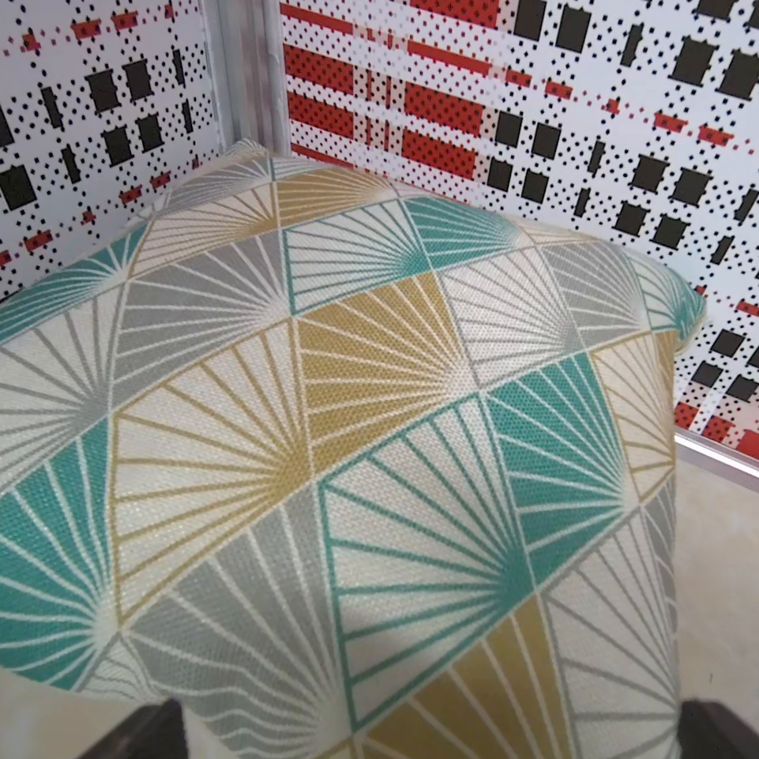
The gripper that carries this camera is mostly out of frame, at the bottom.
Figure out whether the fan-print fabric pillow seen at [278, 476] lies left or right of the hand. Answer: For the fan-print fabric pillow, it's left.
Compute the distance along the gripper's forward axis from the finger tips to the fan-print fabric pillow. I need it in inches. Answer: The fan-print fabric pillow is 3.7in ahead.
